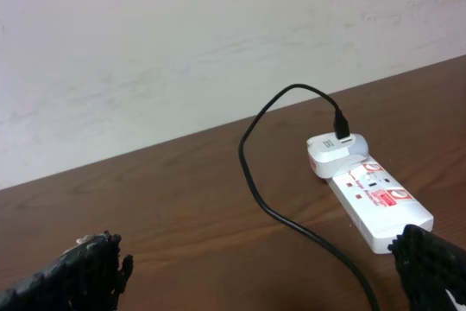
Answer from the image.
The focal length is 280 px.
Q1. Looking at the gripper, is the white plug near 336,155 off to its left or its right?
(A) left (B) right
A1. B

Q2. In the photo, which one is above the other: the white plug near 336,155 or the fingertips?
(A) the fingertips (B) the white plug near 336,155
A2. B

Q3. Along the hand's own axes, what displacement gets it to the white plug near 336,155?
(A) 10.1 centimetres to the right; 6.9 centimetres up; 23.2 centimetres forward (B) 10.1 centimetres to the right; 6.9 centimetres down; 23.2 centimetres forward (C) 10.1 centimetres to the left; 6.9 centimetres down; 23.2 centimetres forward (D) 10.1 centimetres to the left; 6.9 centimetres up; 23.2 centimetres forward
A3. B

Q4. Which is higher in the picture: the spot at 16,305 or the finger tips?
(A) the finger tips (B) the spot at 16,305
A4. A

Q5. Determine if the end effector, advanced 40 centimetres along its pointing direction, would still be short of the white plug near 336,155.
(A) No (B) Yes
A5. A

